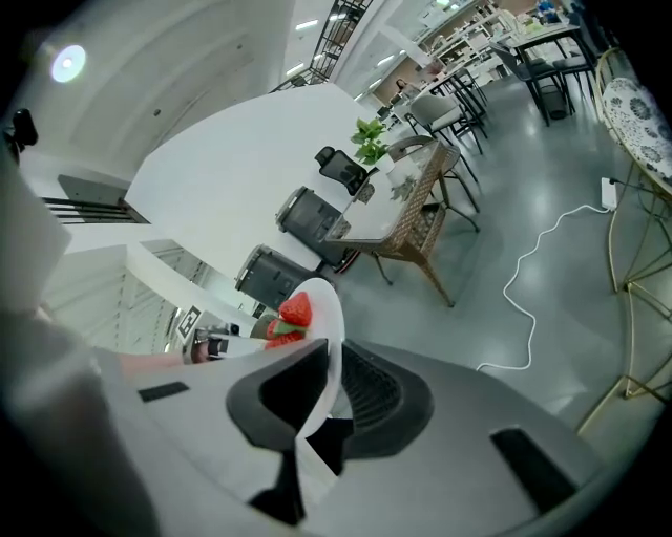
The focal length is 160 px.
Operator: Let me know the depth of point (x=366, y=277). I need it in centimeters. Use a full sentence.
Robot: From the lens, point (x=366, y=277) is about 155.1 cm away.
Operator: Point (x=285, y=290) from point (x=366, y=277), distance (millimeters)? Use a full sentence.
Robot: The estimated distance from point (x=366, y=277) to point (x=285, y=290) is 907 mm.
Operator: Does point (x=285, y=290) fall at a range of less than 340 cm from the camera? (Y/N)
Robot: Y
